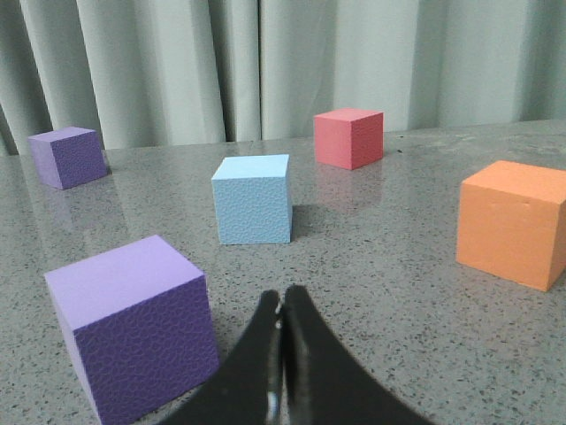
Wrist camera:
How far is the pebbly blue block from my fingertips? Reply in plain English.
Answer: Distance from the fingertips to the pebbly blue block: 23.9 centimeters.
Where does the purple cube lie vertically with respect to the gripper's line of approach, according to the wrist camera? Answer in a sentence.
Answer: The up/down offset of the purple cube from the tool axis, in the tool frame, is 5.1 centimeters down.
Is the purple cube further left than the gripper is? Write 1 for yes and 0 for no.
Answer: 1
